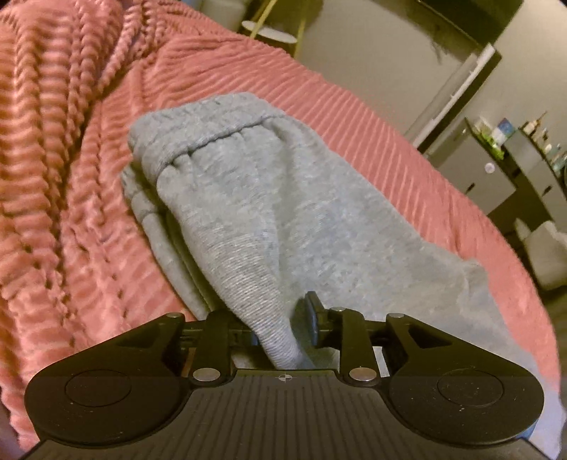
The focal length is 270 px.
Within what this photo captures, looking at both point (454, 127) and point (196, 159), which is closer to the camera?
point (196, 159)

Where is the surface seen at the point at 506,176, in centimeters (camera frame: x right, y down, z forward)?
(110.8, -29.6, 98.3)

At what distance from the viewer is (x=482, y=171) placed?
105.2 centimetres

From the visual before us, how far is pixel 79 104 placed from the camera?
160 mm

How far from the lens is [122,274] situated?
158 millimetres

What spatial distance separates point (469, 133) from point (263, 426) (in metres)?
1.425

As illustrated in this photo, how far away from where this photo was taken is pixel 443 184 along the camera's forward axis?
0.415m

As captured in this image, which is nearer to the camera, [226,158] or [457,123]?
[226,158]

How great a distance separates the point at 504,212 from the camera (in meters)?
1.120

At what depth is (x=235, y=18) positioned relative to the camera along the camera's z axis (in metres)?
1.260

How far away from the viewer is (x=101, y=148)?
0.626 ft

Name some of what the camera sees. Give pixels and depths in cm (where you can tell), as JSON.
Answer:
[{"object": "gathered waistband", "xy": [213, 138], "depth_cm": 16.9}, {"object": "grey sweatpants", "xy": [269, 219]}, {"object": "pink ribbed bedspread", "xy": [88, 212], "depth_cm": 16.4}]

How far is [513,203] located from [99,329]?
1660mm

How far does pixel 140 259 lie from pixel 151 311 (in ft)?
0.135

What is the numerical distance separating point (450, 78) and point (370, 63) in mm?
522

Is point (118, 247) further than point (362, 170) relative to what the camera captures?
No

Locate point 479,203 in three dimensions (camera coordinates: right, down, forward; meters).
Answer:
(1.019, -0.170, 1.144)

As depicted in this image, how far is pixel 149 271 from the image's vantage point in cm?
16.8
